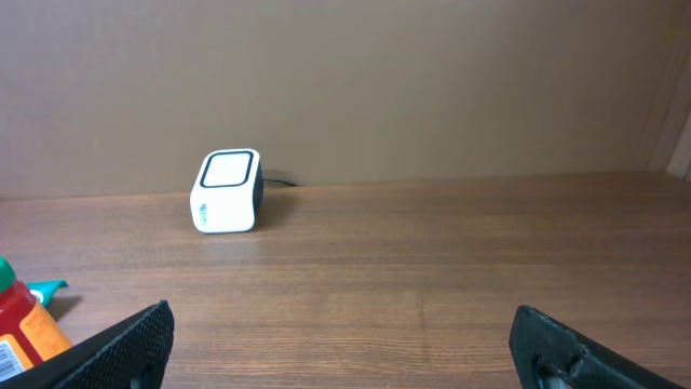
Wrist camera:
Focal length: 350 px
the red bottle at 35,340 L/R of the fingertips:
Left
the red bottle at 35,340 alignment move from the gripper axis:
Left by 17.5 centimetres, down by 8.8 centimetres
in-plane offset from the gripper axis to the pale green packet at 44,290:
Left by 32.3 centimetres, down by 18.0 centimetres
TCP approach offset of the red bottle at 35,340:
7.2 centimetres
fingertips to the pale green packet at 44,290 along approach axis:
22.4 centimetres
